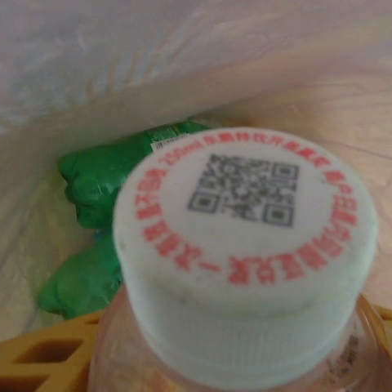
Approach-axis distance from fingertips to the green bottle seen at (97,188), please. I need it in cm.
14.3

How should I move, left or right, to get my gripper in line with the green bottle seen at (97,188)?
left

